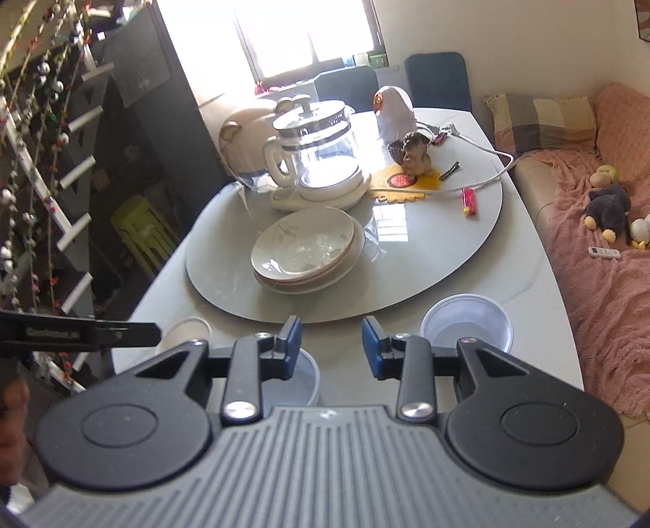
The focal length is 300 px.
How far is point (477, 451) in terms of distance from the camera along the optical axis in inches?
1.60

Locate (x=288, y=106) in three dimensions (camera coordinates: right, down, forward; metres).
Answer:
(-0.104, -0.379, 0.729)

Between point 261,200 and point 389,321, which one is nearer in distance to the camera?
point 389,321

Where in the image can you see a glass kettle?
(317, 150)

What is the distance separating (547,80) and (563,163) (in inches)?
22.56

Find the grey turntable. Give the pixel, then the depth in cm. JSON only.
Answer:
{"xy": [427, 260], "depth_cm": 46.6}

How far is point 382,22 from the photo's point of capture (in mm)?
1352

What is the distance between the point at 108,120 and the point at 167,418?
2.48 metres

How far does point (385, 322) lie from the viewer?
1.387 feet

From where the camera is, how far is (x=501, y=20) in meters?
1.10

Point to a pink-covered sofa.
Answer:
[609,284]

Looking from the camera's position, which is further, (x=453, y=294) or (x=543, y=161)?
(x=543, y=161)

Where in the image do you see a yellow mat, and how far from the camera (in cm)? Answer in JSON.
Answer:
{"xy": [385, 190], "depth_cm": 63.1}

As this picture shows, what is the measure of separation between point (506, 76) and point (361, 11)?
95.1cm

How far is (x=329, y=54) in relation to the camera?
163.6 cm

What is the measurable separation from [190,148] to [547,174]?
192.9 centimetres

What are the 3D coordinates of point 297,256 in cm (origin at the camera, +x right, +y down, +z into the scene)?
(-5.3, 1.1, 52.4)

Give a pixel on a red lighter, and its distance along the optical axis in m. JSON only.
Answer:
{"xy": [469, 201], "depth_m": 0.530}

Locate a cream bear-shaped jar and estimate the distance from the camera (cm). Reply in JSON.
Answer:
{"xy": [248, 138], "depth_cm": 70.6}

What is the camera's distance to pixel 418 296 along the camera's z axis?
44.0 cm

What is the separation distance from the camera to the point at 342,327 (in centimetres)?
43.7

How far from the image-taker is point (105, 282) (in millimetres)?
1797
